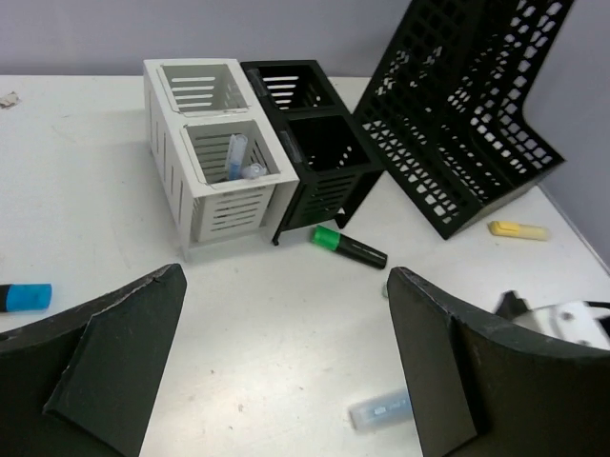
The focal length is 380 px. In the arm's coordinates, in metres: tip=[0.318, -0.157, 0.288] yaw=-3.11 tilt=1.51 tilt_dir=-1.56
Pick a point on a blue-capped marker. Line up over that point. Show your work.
Blue-capped marker: pixel (17, 297)
Where the gripper would land: (211, 404)
Offset right in the image ≈ -0.195 m
Offset up in the image ≈ 0.079 m
Image right, in the arm's axes = (cos(yaw), sin(yaw)) = (cos(-3.11), sin(-3.11)) = (-1.000, -0.032)
Image up, in the arm's axes = (-sin(yaw), cos(yaw)) = (0.032, -1.000)
Move = offset right × image right + offset up × image up = -0.195 × (-1.000, -0.032) + 0.079 × (0.032, -1.000) = (0.198, -0.073) m
New position = tip + move = (0.318, -0.157) + (0.198, -0.073) = (0.516, -0.230) m
Length of the move = √(0.198² + (-0.073)²) = 0.211 m
Lined up already (within 0.02 m)? 0.211 ≥ 0.02, so no
